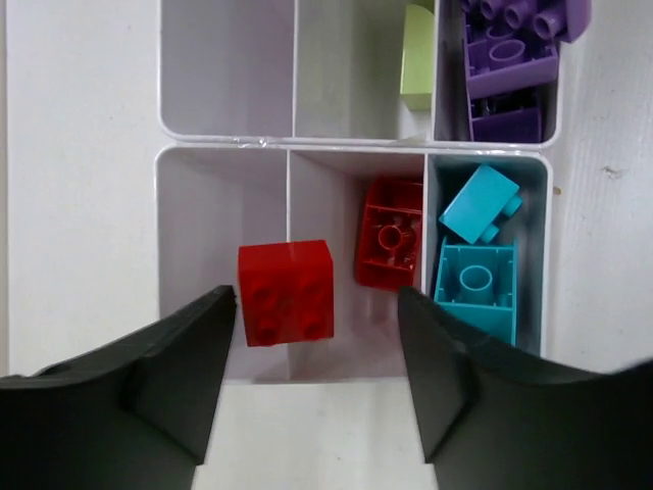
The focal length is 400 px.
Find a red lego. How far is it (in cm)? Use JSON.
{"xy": [284, 278], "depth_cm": 12.8}
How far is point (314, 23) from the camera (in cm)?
16.5
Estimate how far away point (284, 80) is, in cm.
23.1
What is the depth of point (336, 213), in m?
0.199
